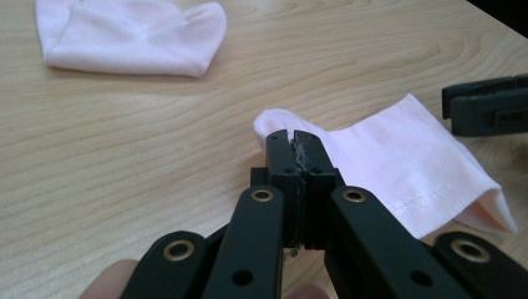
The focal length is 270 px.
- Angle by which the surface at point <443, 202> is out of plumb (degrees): 45
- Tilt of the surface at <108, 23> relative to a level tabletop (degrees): 17
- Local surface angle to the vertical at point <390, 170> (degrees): 72
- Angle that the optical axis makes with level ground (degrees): 51
